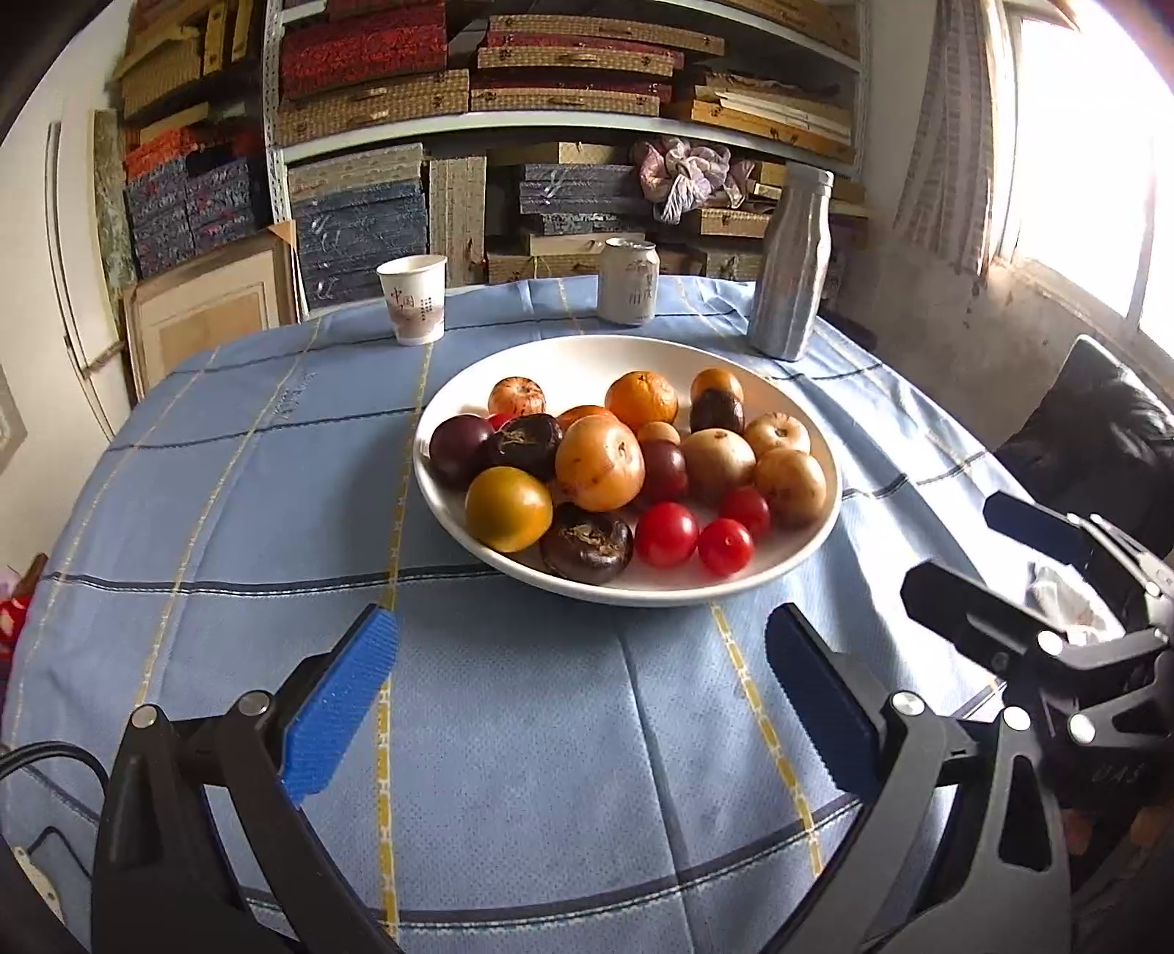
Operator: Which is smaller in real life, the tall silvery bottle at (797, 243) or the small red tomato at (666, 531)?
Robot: the small red tomato
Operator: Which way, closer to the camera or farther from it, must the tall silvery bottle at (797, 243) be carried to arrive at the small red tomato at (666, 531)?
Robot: closer
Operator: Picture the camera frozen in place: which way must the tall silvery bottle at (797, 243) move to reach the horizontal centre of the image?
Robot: left
